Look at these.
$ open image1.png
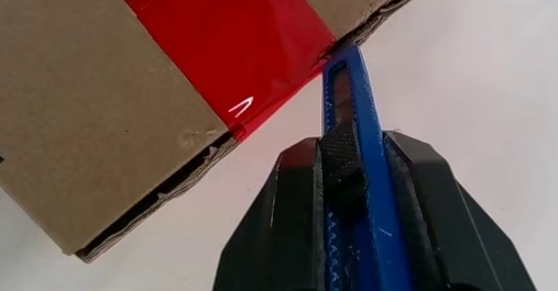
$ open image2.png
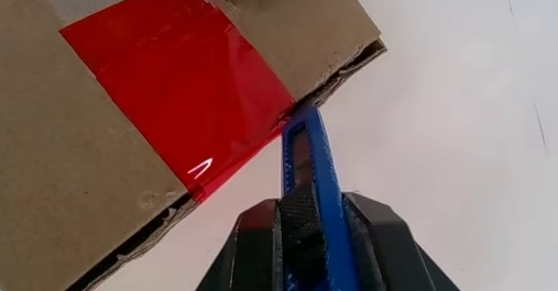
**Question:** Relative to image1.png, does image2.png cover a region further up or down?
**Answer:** up

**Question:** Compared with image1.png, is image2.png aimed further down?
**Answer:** no

